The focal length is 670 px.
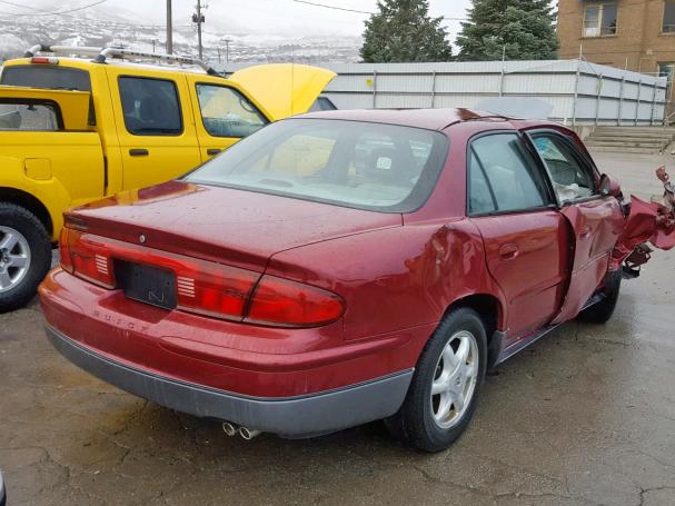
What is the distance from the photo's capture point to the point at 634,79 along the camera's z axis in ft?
101

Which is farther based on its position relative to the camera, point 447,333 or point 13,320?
point 13,320

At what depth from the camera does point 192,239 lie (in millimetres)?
2506

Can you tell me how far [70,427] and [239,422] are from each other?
4.24ft

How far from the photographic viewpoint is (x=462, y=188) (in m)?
3.10

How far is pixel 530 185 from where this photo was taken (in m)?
3.71

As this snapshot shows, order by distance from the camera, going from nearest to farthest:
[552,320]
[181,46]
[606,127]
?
[552,320], [606,127], [181,46]

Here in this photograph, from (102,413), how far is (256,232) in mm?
1509

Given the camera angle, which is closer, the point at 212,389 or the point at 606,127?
the point at 212,389

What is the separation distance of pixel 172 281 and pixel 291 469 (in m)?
1.00

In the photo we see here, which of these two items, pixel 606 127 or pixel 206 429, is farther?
pixel 606 127

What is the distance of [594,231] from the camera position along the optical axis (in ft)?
13.6

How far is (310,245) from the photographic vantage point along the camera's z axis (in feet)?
8.03

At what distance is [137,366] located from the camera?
2564 mm

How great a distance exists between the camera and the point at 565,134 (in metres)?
4.45

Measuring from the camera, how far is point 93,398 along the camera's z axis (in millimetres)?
3546

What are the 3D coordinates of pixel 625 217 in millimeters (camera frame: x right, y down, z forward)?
(2073, -256, 4822)

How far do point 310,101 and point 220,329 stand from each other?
17.5 ft

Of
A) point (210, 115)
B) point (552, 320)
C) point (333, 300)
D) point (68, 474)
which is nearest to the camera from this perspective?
point (333, 300)

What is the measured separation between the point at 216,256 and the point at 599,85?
91.1ft

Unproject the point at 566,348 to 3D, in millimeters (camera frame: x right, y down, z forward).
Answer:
(1568, 655, 4590)

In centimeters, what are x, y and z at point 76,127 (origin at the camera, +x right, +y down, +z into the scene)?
(-199, -95, 509)

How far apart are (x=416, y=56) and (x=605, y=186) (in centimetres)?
3766
